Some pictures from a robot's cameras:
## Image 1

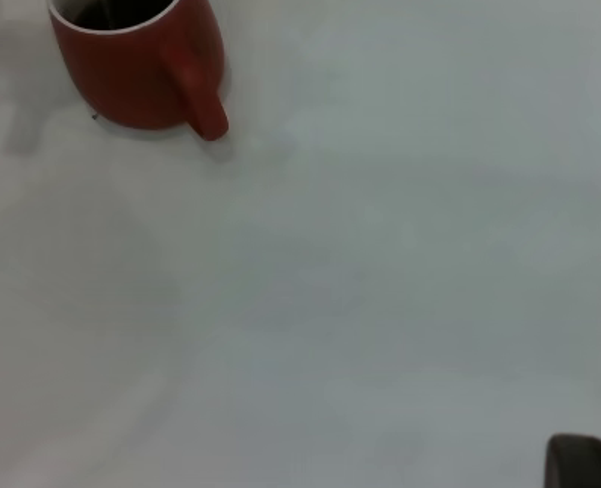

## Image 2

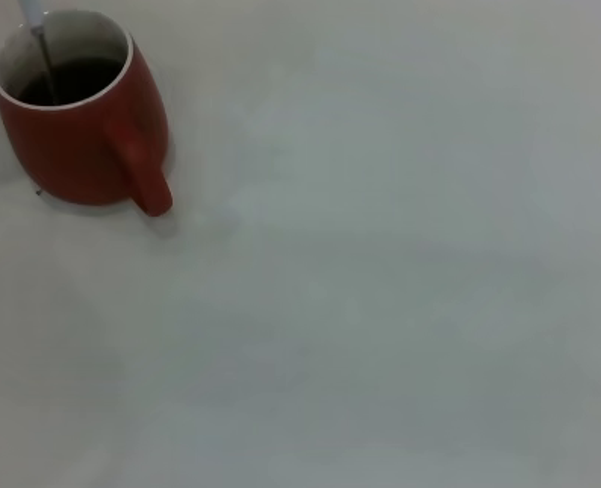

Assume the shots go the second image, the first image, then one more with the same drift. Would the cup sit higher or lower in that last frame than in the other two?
Higher.

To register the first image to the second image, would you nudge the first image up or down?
Down.

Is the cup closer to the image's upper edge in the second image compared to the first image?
No.

